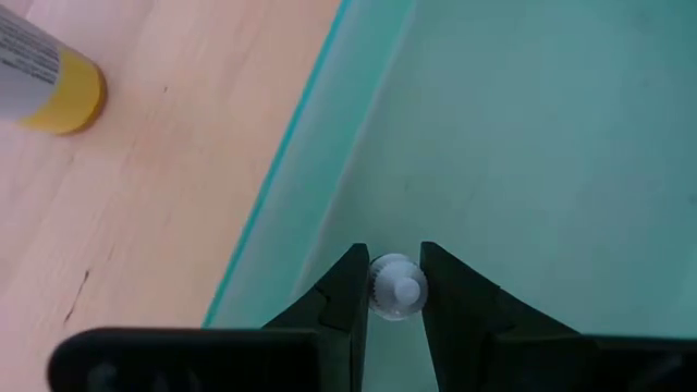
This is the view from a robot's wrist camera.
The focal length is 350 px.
1. What distance is the round whitish cap at (394, 288) from the camera at? Round it.
Around 8 cm.
2. the depth at point (352, 296)? Round it.
Around 7 cm.
3. Is it more than 7.4 cm from the camera to point (679, 246)? Write 1 for yes and 0 for no.
1
4. Which object, point (452, 356) or point (594, 87), has more distance to the camera?
Point (594, 87).
5. Compute the depth of point (57, 370) in camera coordinates. Round it.
Around 4 cm.
6. how far is it the round whitish cap at (394, 288) to point (57, 370)
Round it.
Around 6 cm.
7. distance from camera to point (286, 31)? Round it.
Around 14 cm.
